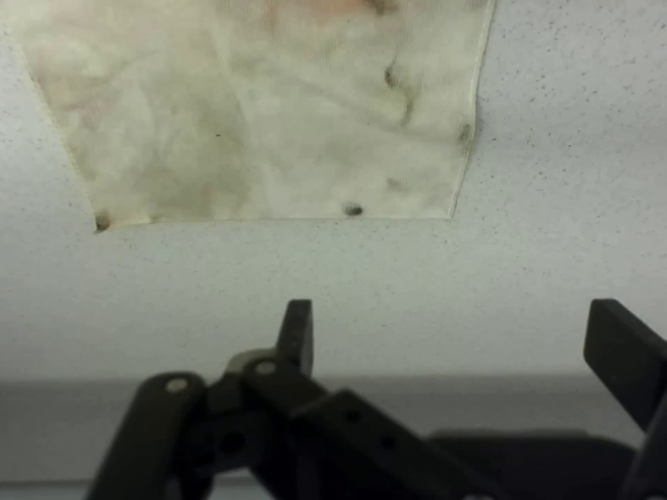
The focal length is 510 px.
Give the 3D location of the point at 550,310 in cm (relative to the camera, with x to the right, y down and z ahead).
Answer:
(22.2, 6.2, 51.6)

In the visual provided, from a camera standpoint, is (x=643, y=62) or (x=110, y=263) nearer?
(x=643, y=62)

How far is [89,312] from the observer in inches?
21.57

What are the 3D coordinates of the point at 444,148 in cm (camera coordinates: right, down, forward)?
(8.1, -7.4, 37.2)

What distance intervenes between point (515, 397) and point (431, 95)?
0.46m

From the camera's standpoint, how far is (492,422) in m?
0.64

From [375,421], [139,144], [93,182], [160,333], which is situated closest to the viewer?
[375,421]

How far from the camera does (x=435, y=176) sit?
392mm

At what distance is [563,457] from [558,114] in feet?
1.03

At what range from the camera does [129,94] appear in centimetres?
35.1

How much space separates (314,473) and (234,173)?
1.054 ft

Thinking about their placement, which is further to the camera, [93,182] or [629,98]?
[93,182]

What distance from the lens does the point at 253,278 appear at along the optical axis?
1.613ft

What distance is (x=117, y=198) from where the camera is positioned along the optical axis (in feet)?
1.38

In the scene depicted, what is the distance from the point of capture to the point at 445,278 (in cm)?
48.2

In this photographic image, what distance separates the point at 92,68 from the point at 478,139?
268mm

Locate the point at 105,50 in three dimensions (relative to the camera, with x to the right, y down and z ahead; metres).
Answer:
(-0.146, -0.128, 0.332)

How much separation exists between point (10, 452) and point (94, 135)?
494 millimetres

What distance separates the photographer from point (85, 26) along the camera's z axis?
321 millimetres

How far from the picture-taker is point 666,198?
0.40m

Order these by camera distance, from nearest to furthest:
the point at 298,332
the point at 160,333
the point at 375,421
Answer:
the point at 375,421 → the point at 298,332 → the point at 160,333

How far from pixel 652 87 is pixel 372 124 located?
0.19m

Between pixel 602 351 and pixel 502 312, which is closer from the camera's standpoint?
pixel 602 351
